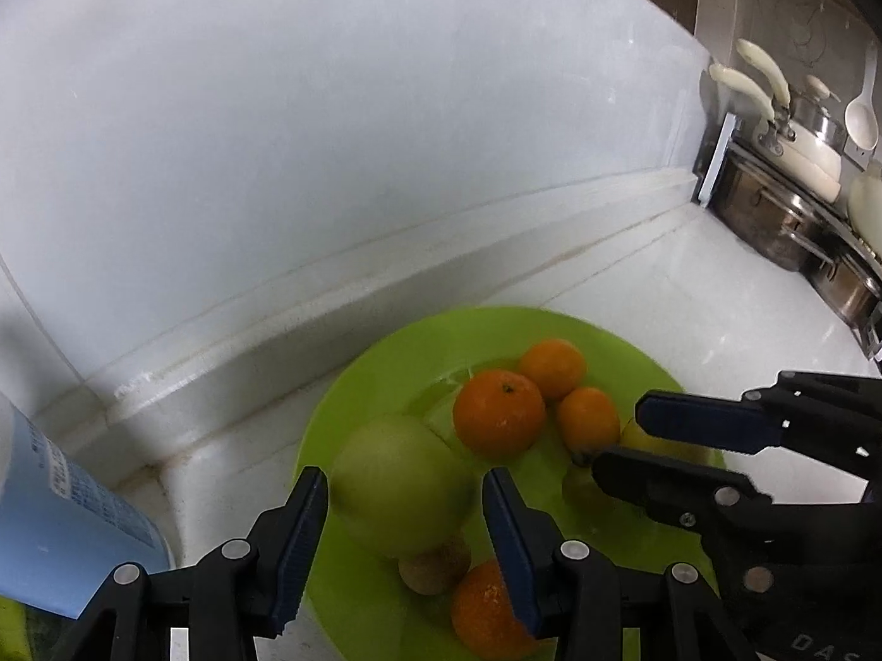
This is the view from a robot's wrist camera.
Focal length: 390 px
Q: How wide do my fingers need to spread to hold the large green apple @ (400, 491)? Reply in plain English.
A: Around 0.041 m across.
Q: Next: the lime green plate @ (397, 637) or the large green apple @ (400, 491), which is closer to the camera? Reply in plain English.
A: Going with the large green apple.
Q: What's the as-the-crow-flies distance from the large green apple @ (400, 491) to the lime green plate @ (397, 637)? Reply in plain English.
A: Estimated: 0.071 m.
